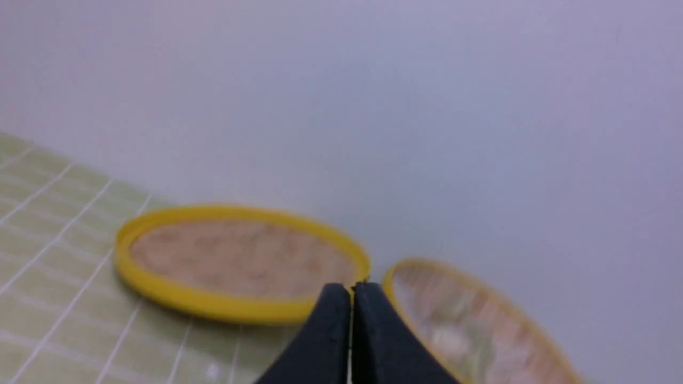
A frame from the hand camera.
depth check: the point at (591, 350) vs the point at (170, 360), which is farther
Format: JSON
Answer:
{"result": "point at (591, 350)"}
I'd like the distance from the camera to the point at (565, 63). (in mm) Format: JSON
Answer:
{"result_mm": 599}
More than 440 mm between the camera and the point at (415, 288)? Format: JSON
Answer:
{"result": true}
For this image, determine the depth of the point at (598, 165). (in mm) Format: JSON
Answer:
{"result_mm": 655}
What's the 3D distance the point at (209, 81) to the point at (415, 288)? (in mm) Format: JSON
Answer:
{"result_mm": 369}
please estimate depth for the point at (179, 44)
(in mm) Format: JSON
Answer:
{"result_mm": 564}
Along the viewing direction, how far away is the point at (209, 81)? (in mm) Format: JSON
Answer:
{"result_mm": 583}
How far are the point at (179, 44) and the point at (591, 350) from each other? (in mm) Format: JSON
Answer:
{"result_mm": 745}
